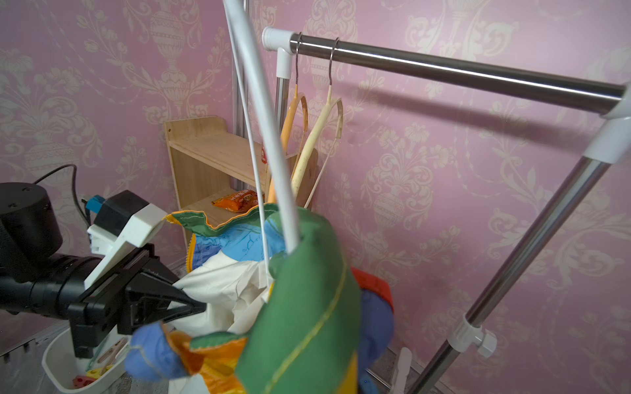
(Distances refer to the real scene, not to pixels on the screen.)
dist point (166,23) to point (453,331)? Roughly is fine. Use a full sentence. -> A string stretched from point (166,23) to point (453,331) would measure 34 inches.
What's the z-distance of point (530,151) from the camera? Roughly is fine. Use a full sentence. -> The camera is separated from point (530,151) by 15 inches.
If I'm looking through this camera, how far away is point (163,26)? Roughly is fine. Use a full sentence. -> The z-distance from the camera to point (163,26) is 22 inches.
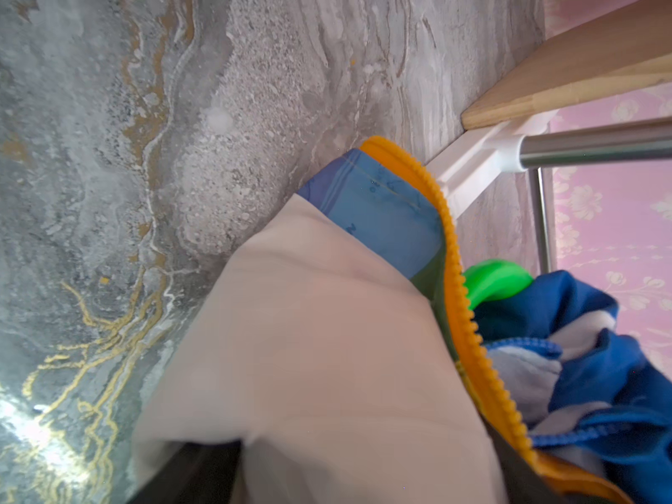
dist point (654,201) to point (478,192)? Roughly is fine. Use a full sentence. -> A string stretched from point (654,201) to point (478,192) would measure 13 inches.
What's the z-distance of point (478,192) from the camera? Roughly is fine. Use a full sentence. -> The camera is separated from point (478,192) by 8 inches.
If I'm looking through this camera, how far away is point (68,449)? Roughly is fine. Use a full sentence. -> The z-distance from the camera to point (68,449) is 5 inches.
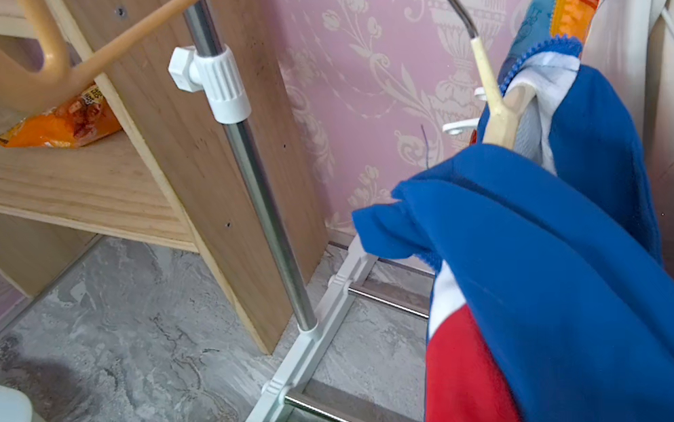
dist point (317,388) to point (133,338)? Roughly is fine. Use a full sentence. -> A string stretched from point (317,388) to point (133,338) would measure 11 inches.
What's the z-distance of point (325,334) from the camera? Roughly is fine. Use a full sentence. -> The camera is separated from point (325,334) by 25 inches.
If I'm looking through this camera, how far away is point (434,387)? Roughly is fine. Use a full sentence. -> The z-distance from the camera to point (434,387) is 4 inches.
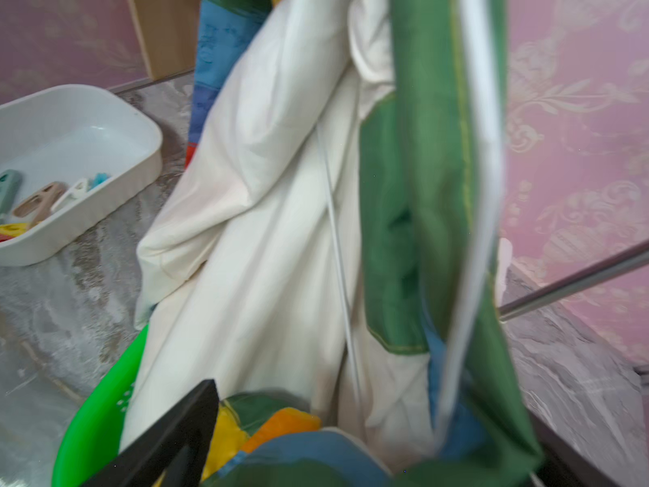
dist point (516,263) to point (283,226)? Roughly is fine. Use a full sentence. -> A string stretched from point (516,263) to point (283,226) would measure 25 inches.
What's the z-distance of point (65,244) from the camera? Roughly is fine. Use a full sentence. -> The camera is separated from point (65,244) by 14 inches.
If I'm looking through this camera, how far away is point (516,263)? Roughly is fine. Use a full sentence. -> The z-distance from the camera to point (516,263) is 24 inches.
